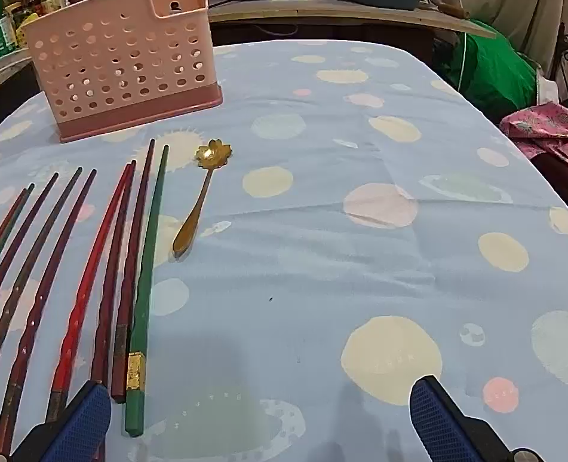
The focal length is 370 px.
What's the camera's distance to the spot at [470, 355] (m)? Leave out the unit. 0.155
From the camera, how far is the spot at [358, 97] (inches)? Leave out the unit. 14.4
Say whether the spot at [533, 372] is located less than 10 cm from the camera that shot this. Nope.
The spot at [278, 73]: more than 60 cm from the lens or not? Nope.
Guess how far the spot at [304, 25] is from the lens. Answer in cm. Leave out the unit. 79.4
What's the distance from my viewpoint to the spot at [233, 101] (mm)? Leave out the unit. 364
